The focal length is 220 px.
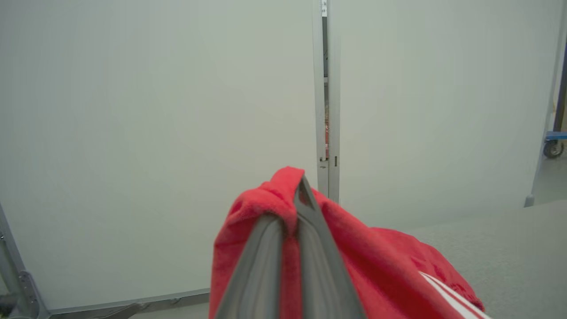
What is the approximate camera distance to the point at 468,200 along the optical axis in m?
0.864

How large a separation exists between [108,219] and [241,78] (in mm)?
589

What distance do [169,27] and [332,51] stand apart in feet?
1.525

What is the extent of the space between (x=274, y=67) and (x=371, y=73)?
1.042 feet

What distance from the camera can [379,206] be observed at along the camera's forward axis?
80.3 centimetres

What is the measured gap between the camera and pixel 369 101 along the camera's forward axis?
28.26 inches

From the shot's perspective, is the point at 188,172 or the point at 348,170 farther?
the point at 348,170

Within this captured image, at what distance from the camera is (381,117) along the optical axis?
2.413ft

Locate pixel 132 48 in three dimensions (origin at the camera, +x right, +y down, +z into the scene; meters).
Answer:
(-0.402, -0.295, 0.561)

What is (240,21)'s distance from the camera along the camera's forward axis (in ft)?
1.953

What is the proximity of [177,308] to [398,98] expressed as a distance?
105.6cm

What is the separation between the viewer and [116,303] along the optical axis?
748 mm

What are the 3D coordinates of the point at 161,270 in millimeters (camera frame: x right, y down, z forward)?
(-405, 368, 708)

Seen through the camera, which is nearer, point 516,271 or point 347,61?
point 516,271

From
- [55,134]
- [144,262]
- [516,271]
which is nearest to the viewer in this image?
[516,271]

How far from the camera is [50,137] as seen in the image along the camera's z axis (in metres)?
0.571

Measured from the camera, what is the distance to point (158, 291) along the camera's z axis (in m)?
0.720

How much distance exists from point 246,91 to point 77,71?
0.448m

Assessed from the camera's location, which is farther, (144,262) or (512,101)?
(512,101)

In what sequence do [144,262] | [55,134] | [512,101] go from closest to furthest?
1. [55,134]
2. [144,262]
3. [512,101]

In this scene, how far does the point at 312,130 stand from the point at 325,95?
12.4 centimetres

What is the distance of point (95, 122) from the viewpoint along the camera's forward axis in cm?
58.5

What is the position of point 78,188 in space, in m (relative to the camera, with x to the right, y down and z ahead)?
(-0.600, 0.083, 0.614)
